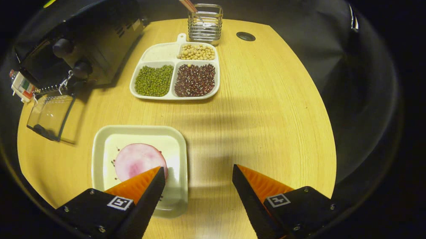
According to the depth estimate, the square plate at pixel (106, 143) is 161 mm from the camera.
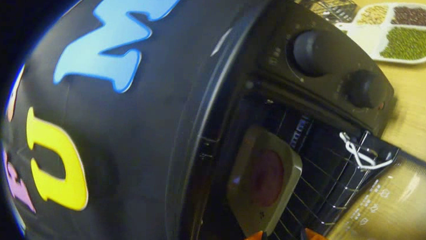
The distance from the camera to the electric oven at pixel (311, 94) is 114 mm.
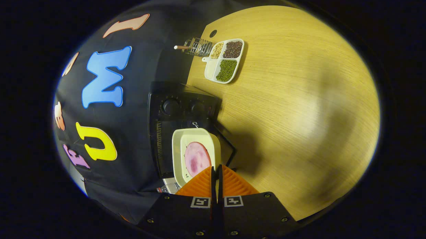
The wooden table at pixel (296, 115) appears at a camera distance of 139 mm.
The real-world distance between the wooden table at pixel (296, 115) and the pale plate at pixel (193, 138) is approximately 186 mm.
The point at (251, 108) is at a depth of 215 mm.
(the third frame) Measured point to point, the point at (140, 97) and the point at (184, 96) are 366 mm apart.
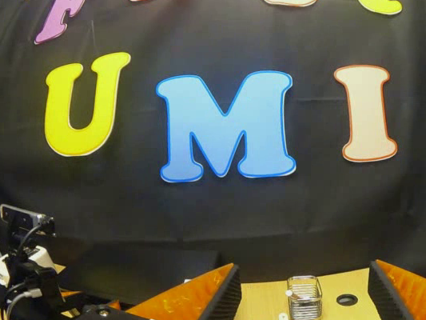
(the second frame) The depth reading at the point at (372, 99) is 105 mm.
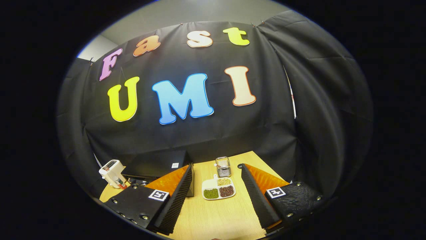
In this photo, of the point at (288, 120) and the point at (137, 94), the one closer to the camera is the point at (137, 94).
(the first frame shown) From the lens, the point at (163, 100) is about 200 mm away.
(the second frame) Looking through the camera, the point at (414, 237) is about 59 mm away.
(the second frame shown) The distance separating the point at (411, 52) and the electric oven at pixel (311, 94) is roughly 172 mm.
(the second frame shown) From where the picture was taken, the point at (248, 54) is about 105 mm away.
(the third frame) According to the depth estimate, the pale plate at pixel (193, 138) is 198 mm from the camera.
